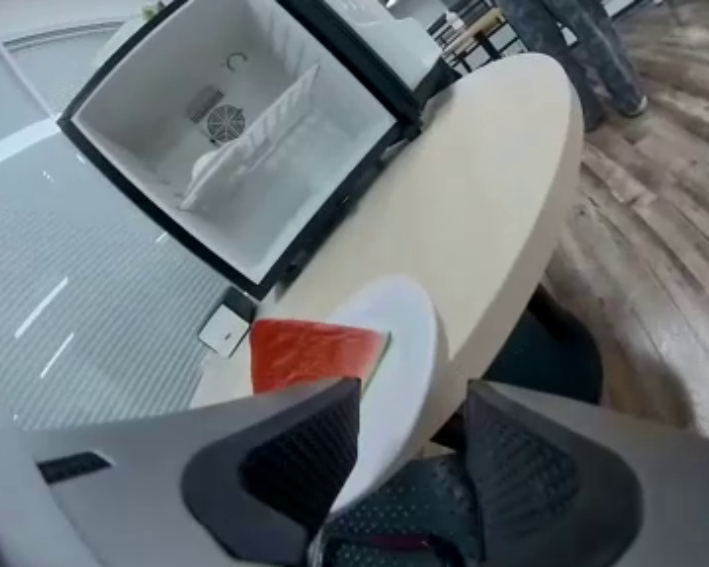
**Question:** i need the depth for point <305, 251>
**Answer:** 56.9 cm.

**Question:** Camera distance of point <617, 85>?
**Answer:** That's 83.1 cm.

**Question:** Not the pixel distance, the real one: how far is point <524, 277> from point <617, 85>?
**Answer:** That's roughly 153.5 cm.

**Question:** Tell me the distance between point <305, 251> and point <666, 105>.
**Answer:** approx 164.2 cm

